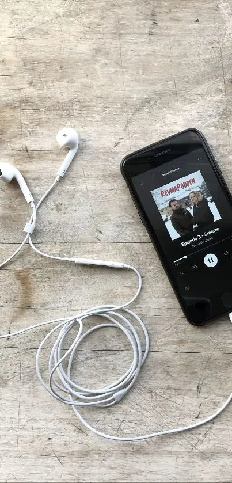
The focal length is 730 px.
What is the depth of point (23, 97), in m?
0.600
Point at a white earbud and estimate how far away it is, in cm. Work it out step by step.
Pixel: (69, 143)
Edge pixels: (62, 177), (69, 127)
Size in pixels = sqrt((69 - 62)**2 + (177 - 127)**2) = 50 px
Physical size ~ 4.0 cm
Depth = focal length * physical size / size in pixels = 730 * 4.0 / 50 = 58.4 cm
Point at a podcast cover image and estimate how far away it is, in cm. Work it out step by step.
Pixel: (186, 205)
Edge pixels: (163, 185), (208, 224)
Size in pixels = sqrt((208 - 163)**2 + (224 - 185)**2) = 60 px
Physical size ~ 4.7 cm
Depth = focal length * physical size / size in pixels = 730 * 4.7 / 60 = 57.2 cm
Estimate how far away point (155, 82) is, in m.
0.595
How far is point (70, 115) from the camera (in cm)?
59.6
